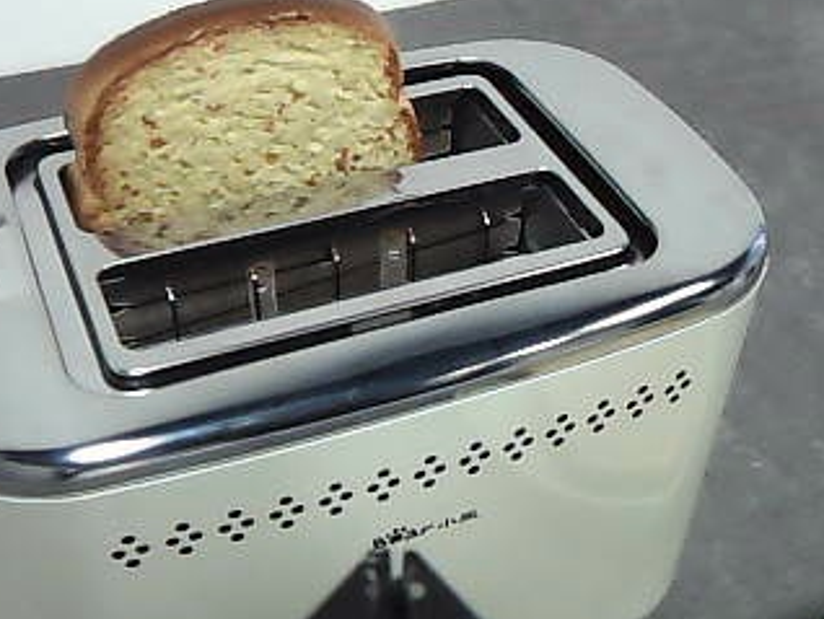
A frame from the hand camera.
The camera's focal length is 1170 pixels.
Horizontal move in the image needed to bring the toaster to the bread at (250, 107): left.
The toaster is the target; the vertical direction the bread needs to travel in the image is down.
